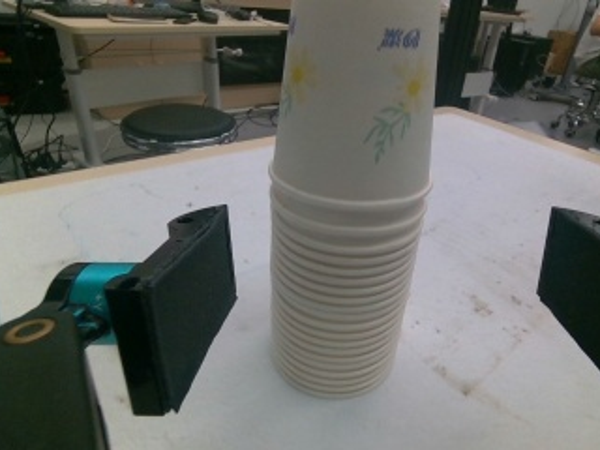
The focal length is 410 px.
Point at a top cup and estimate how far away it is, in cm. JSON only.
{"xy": [351, 156], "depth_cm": 14.8}
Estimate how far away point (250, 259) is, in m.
0.303
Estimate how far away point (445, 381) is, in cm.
22.5
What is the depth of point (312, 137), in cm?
15.0
